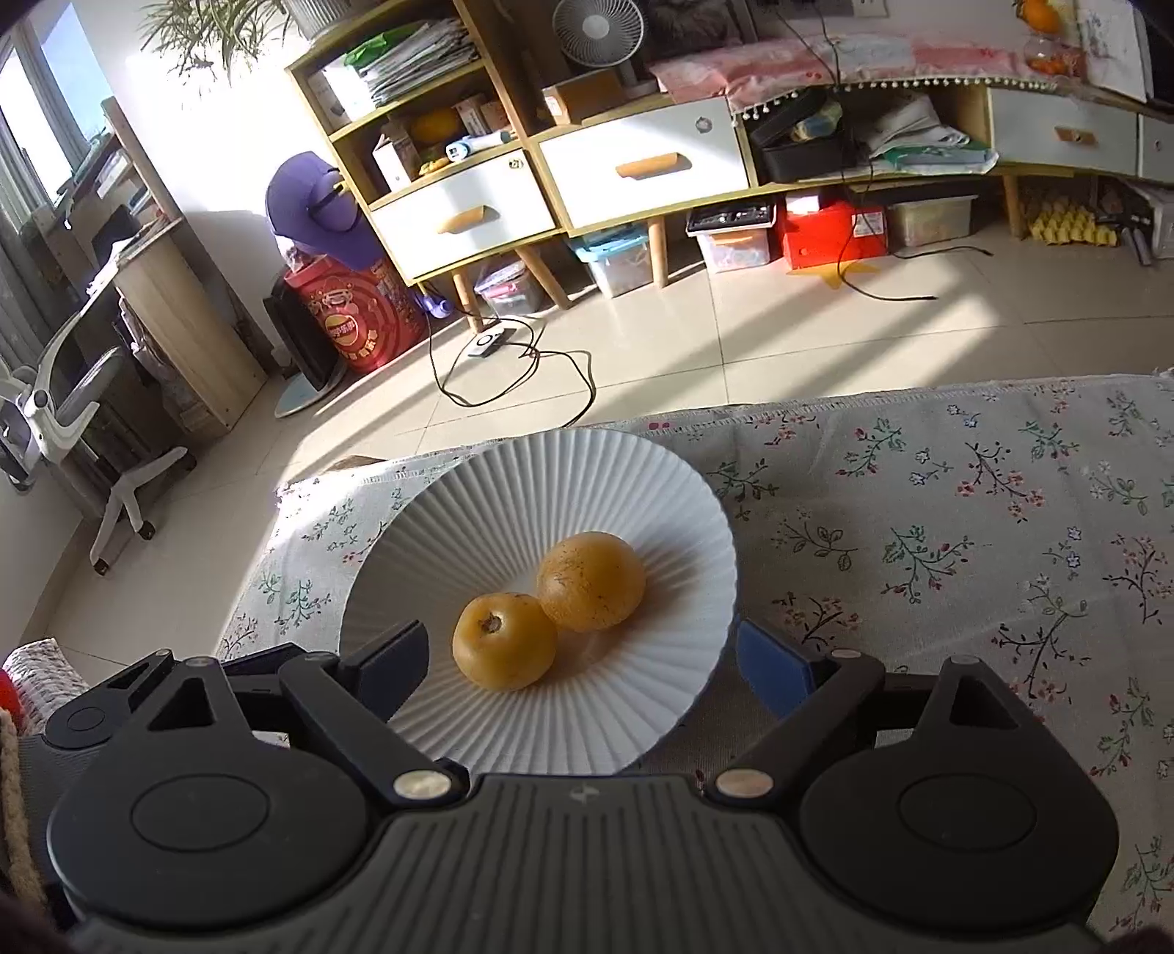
Operator: Do you think the large yellow-orange fruit @ x=588, y=577 is too wide for the gripper fingers if they open to 0.02 meters? Format: JSON
Robot: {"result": true}
Operator: Work out the camera-relative left/right, up/down and forward/back move that takes the large yellow-orange fruit @ x=588, y=577 to the spot where the ribbed white plate @ x=478, y=531 is. Measure in m. A rough figure will do. Positive means right and down and forward. Format: JSON
Robot: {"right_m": -0.06, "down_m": -0.01, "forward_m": 0.08}
